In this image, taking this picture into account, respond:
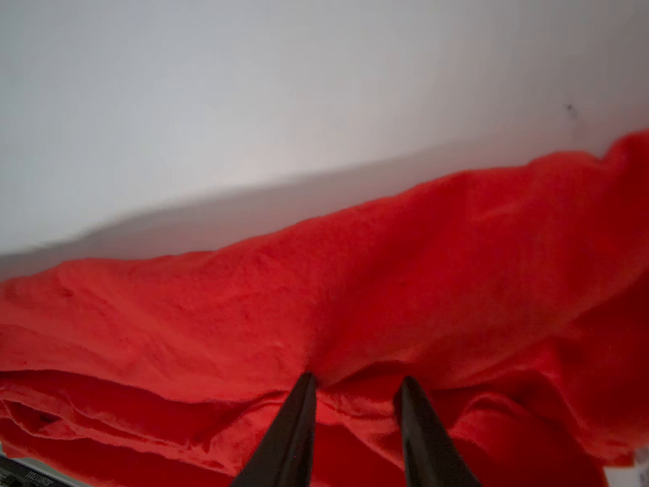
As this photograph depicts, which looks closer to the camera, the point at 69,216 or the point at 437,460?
the point at 437,460

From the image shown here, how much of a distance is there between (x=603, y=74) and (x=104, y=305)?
0.637 ft

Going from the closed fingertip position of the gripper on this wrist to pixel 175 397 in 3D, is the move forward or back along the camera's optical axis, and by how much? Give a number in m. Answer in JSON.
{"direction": "forward", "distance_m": 0.059}

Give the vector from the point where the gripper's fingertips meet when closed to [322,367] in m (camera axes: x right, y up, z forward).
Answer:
(-0.011, 0.006, 0.007)

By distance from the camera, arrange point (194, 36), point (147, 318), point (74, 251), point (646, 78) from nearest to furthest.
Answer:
point (646, 78) → point (194, 36) → point (147, 318) → point (74, 251)

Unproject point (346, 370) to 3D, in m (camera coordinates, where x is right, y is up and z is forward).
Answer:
(0.008, -0.042, 0.097)

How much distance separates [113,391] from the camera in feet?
0.571

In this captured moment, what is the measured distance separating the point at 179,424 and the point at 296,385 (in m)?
0.109

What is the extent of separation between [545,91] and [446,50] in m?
0.026

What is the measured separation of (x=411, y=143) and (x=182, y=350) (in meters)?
0.127

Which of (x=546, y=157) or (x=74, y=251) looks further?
(x=74, y=251)

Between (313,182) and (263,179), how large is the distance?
0.018 m

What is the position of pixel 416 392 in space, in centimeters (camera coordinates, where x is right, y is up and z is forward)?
(2.9, -4.3, 8.2)

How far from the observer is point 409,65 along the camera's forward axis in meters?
0.068

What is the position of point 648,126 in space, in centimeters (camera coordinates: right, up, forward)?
(7.8, 2.6, 5.7)

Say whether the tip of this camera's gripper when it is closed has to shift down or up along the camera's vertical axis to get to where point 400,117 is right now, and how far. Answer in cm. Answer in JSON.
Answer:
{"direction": "up", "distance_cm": 8.2}

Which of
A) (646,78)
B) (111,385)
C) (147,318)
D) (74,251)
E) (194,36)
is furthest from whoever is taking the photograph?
(111,385)

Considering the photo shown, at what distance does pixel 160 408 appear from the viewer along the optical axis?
16.3 centimetres

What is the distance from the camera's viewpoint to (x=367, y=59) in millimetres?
71

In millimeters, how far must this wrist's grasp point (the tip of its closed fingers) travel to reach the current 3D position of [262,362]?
42

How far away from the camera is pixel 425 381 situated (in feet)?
0.301

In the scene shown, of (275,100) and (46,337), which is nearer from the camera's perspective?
(275,100)

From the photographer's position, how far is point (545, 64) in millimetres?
59

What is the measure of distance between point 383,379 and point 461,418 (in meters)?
0.028

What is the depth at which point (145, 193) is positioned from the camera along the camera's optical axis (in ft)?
0.385

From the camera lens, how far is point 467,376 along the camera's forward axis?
8.6 centimetres

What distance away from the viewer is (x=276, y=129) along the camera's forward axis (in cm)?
8.7
